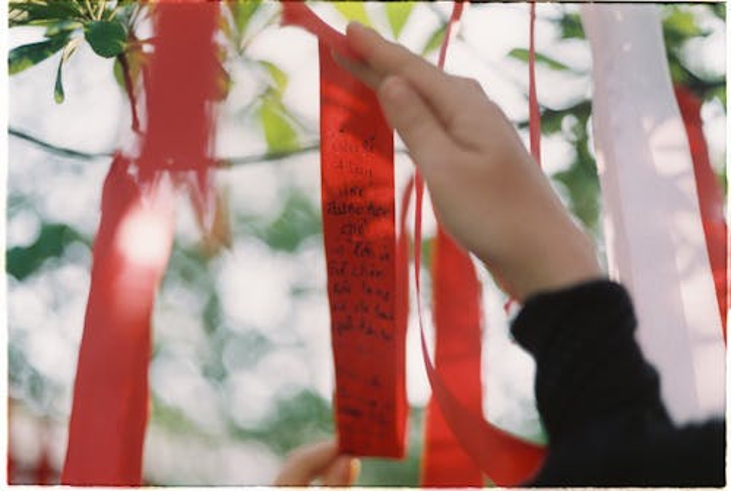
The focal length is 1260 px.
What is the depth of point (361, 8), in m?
1.052
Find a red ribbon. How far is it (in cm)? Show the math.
Pixel: (361, 263)
Opposite edges: (323, 44), (376, 453)
Apparent size = sqrt((376 - 323)^2 + (453 - 44)^2) = 412 px
True size: about 26.0 cm
Distance from the camera = focal length * true size / apparent size = 1260 * 26.0 / 412 = 79.5 cm
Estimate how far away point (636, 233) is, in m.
0.848
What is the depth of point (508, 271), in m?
0.671
